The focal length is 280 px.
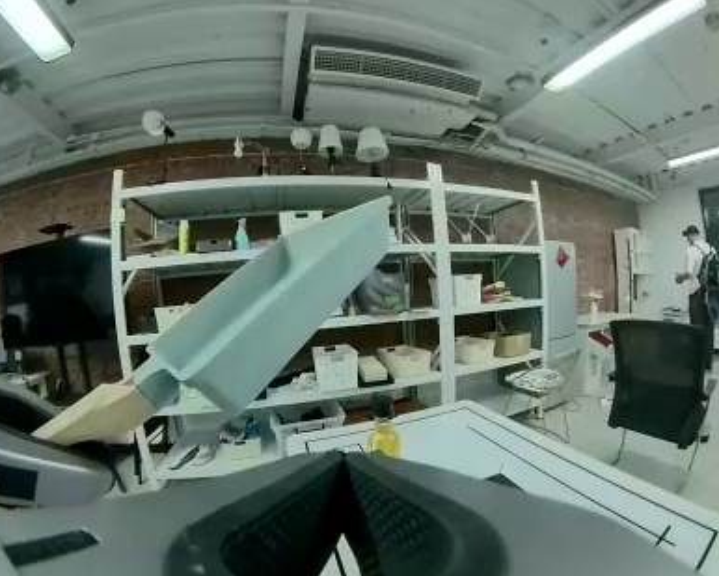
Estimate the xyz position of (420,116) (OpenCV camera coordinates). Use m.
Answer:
(0.522, -1.458, 2.220)

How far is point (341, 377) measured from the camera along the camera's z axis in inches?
62.98

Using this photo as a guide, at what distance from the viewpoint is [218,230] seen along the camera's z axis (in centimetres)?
208.6

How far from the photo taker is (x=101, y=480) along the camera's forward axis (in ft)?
4.272

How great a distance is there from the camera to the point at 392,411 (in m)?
0.419

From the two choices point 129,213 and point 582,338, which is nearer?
point 129,213

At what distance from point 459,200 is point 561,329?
1502 millimetres

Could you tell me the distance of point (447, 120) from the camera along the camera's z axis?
227.2cm

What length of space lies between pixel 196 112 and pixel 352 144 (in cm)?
148.9

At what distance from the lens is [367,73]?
1732mm

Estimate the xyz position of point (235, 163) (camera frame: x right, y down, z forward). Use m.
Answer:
(-1.036, -1.086, 2.195)

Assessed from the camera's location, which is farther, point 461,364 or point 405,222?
point 405,222

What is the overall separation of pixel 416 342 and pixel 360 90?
2.075 meters

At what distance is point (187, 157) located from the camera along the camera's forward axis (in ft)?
6.815

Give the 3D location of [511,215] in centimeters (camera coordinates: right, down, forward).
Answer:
(168.9, -82.9, 295.0)

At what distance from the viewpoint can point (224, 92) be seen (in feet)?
6.646

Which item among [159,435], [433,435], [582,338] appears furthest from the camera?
[582,338]

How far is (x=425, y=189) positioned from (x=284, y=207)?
41.89 inches

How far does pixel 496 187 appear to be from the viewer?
2905 mm

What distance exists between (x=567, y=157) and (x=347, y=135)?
2.461 m

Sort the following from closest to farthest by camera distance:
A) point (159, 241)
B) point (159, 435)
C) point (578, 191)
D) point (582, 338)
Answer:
point (159, 241)
point (159, 435)
point (582, 338)
point (578, 191)

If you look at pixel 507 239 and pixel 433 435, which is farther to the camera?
pixel 507 239

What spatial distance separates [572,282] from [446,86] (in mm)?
2024
